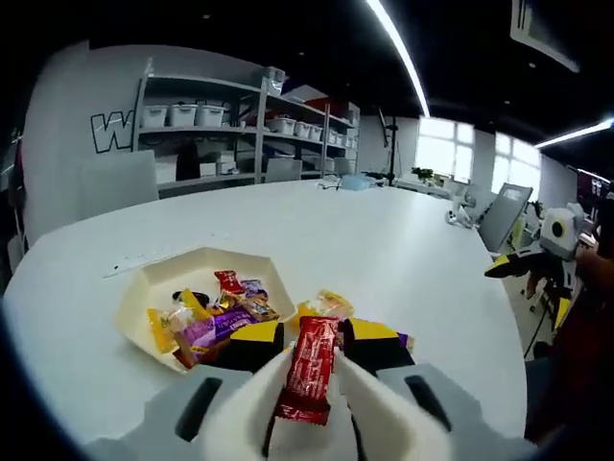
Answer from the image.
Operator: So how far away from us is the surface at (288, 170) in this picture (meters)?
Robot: About 2.499 meters
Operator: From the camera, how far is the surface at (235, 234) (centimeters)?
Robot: About 42.5 centimeters
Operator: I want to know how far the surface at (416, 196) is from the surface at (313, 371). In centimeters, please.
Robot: About 147.2 centimeters
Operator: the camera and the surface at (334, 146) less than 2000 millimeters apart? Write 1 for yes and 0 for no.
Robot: 0
